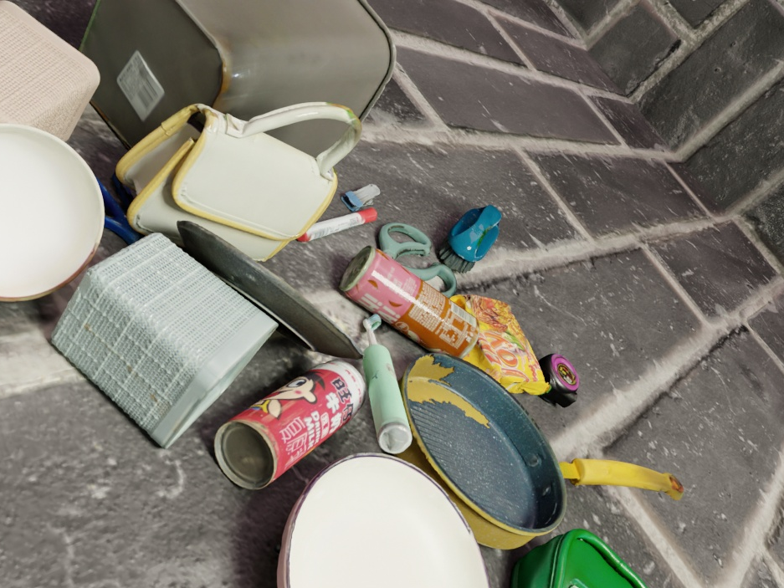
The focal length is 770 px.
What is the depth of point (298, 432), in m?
0.561
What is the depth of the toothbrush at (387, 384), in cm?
66.9
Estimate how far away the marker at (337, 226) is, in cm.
83.9
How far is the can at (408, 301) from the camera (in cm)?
79.3
